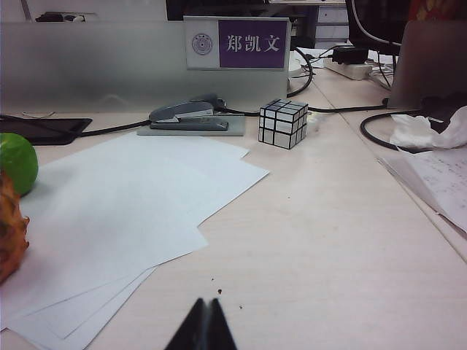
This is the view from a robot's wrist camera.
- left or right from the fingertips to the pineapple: left
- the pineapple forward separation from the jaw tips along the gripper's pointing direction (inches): 6
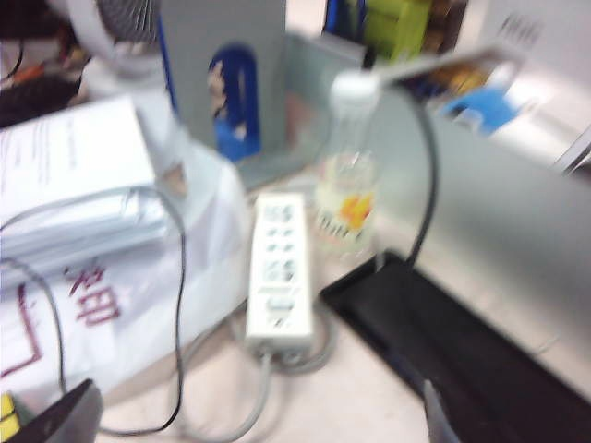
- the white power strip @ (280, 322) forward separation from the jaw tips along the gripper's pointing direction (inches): 8
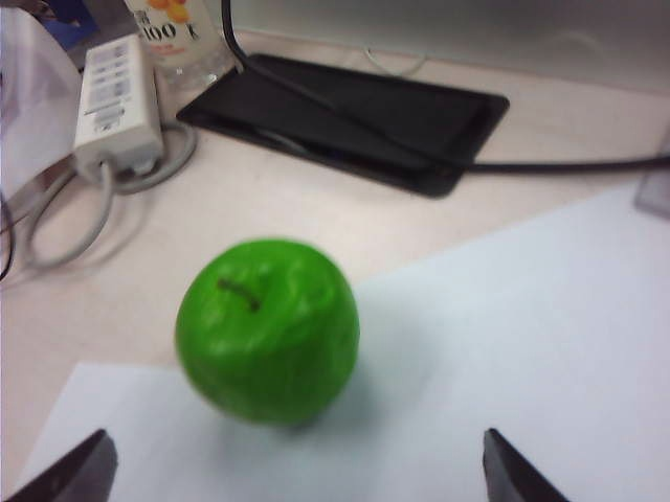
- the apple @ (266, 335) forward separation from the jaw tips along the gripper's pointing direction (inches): 3
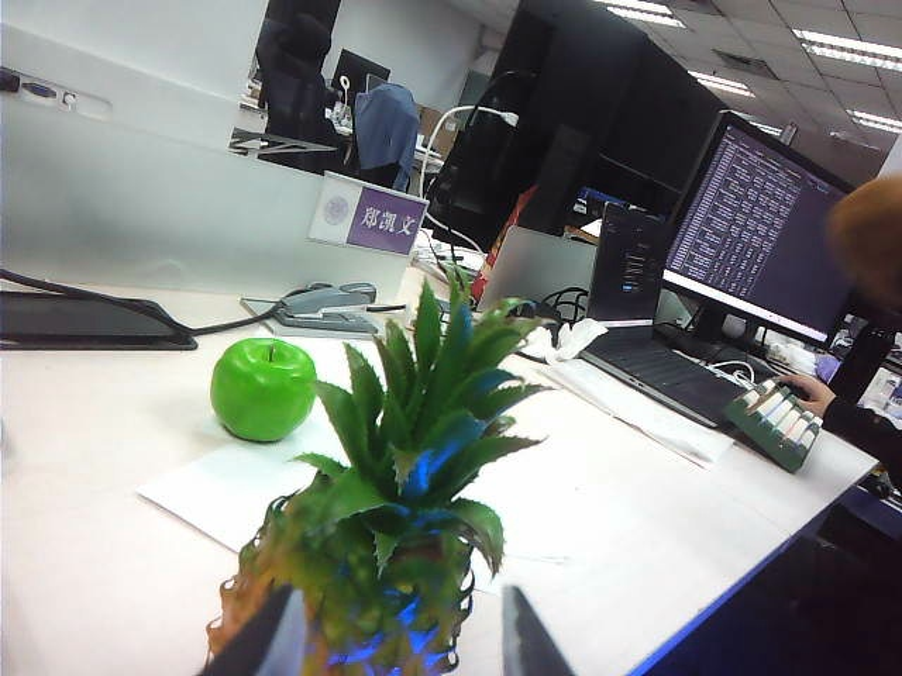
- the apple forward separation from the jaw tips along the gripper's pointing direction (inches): 13
